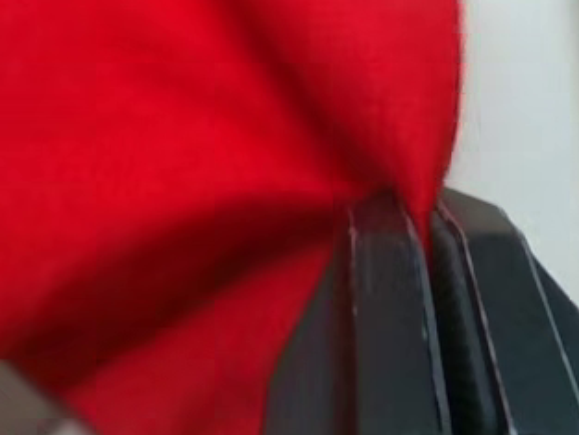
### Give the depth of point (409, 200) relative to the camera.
0.080 m

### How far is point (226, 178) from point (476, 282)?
0.042 m

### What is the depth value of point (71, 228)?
0.096 m

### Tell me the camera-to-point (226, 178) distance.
0.099 m

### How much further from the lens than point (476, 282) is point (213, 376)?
0.030 m

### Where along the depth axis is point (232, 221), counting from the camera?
0.098 m

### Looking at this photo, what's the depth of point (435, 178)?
0.082 m

